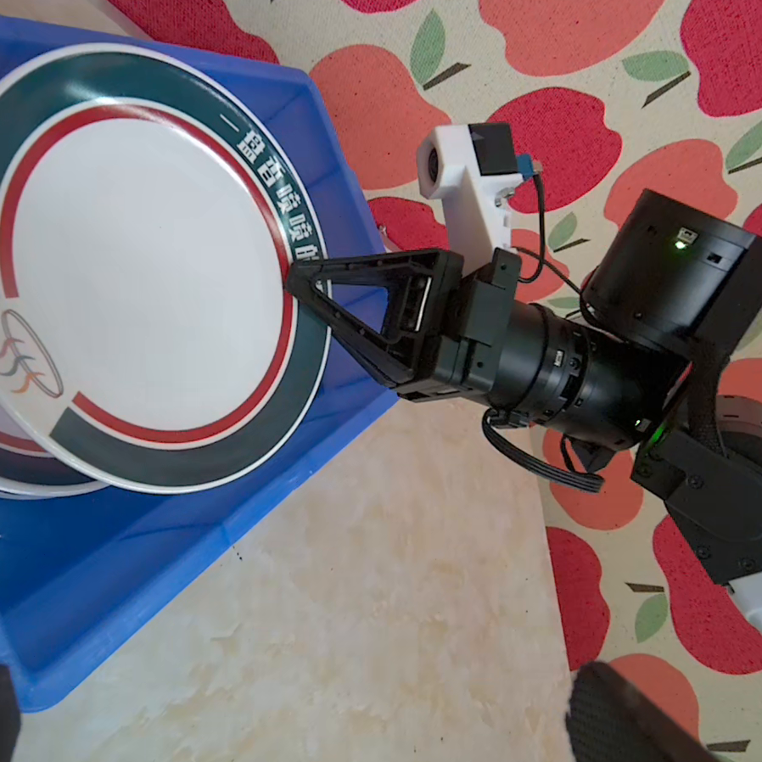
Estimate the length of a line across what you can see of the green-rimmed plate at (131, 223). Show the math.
Actual size ≈ 17.3 cm
Edge pixels: (120, 46), (146, 491)
Size in the image = √((146 − 120)² + (491 − 46)²) = 446 px
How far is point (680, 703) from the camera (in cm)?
71.2
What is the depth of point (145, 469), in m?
0.23
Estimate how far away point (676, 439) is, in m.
0.27
